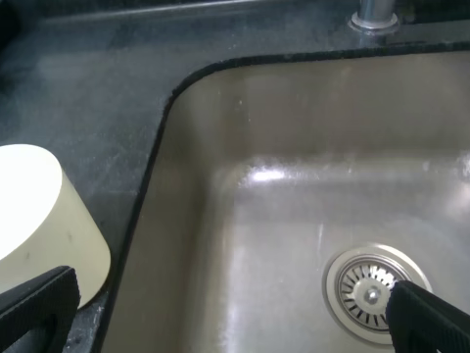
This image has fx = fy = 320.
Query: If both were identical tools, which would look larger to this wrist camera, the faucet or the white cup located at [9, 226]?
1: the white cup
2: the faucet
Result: 1: the white cup
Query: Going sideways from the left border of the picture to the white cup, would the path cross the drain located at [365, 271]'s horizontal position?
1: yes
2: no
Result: 2: no
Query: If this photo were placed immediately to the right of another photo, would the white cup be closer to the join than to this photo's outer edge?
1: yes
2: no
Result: 1: yes
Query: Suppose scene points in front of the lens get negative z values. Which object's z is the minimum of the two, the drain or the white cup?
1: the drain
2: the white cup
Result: 1: the drain
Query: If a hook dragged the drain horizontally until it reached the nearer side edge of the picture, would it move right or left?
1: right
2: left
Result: 1: right
